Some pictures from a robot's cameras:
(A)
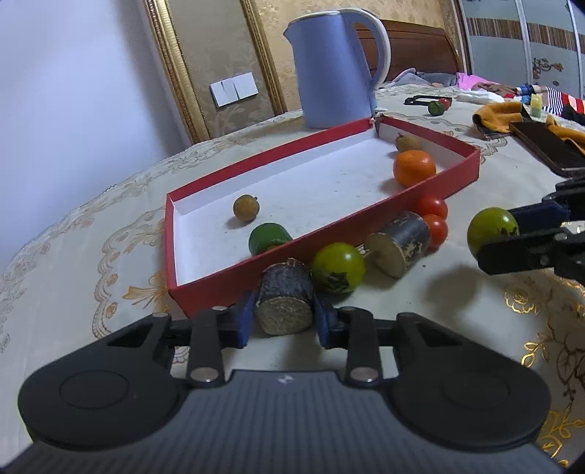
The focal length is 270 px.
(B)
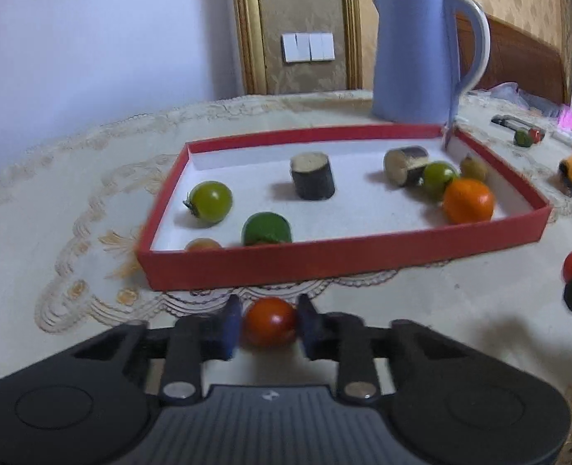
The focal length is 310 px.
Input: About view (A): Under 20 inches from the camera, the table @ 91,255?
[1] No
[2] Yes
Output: [2]
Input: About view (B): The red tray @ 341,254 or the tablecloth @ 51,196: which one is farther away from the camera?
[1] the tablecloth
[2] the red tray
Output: [1]
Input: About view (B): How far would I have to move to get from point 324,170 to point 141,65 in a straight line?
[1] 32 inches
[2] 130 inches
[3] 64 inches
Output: [1]
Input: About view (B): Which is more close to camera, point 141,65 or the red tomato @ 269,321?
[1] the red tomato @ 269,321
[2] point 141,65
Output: [1]
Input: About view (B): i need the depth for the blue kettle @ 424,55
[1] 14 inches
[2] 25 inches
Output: [1]
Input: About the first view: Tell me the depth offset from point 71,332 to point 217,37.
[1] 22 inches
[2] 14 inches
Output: [1]
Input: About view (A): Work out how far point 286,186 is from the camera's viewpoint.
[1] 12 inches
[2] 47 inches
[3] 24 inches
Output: [1]
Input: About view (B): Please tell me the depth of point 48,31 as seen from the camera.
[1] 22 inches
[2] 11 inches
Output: [1]
